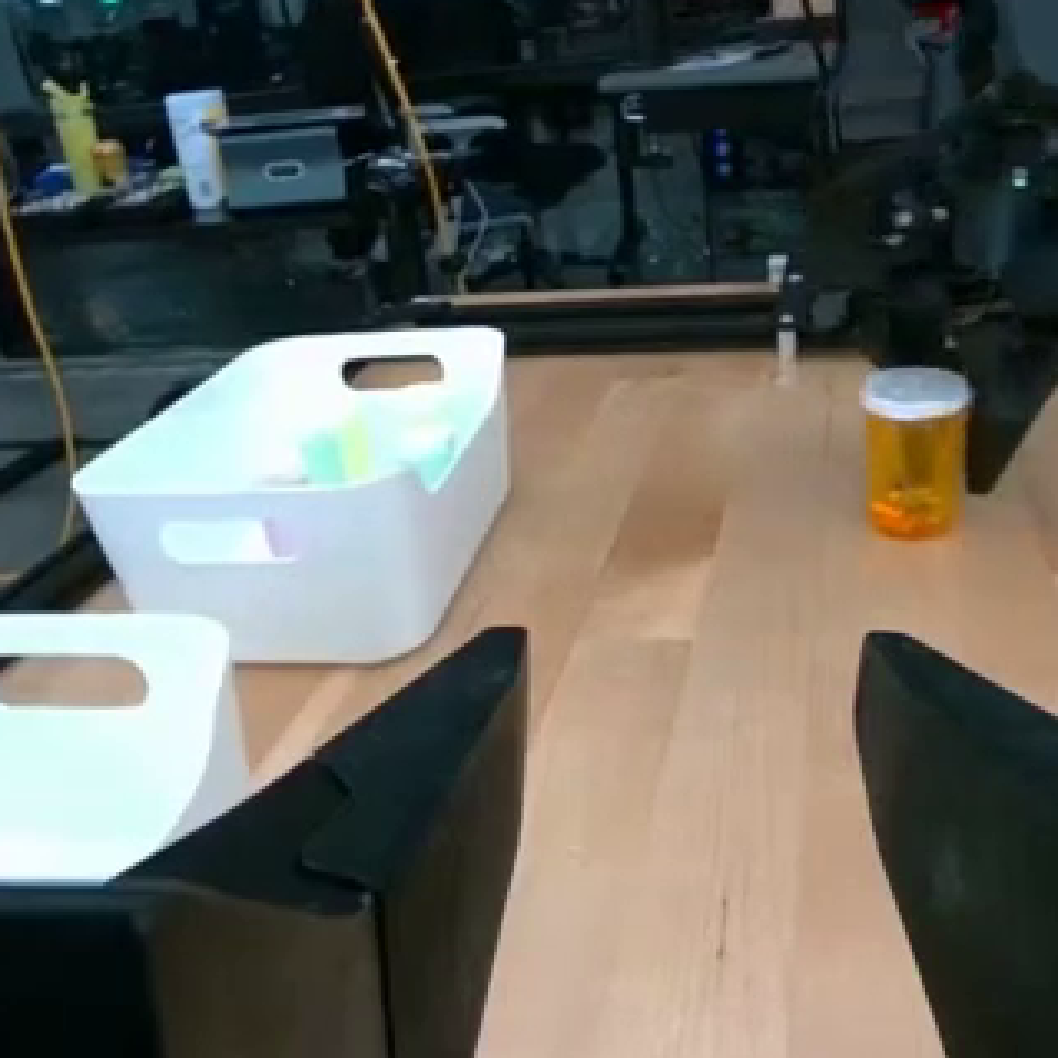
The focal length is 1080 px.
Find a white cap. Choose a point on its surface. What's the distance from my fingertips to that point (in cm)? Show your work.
Where the fingertips would meet: at (702, 685), depth ≈ 11.0 cm
White cap: at (917, 396), depth ≈ 47.1 cm
Forward = object depth - fingertip depth = 47.1 - 11.0 = 36.1 cm
Right of the fingertips ≈ 12.7 cm
Down from the fingertips ≈ -6.4 cm
Distance = sqrt(forward^2 + right^2 + down^2) = sqrt(36.1^2 + 12.7^2 + (-6.4)^2) = 38.8 cm
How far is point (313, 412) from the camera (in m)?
0.572
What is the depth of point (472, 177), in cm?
258.1
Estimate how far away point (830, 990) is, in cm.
27.7
